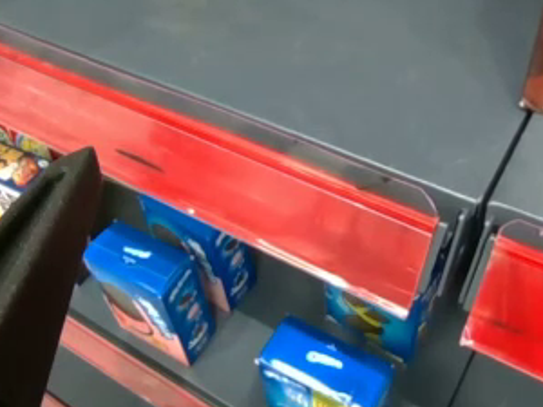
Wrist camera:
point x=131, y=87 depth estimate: 0.25 meters
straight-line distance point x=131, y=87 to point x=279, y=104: 0.07 meters
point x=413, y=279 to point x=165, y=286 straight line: 0.35 meters
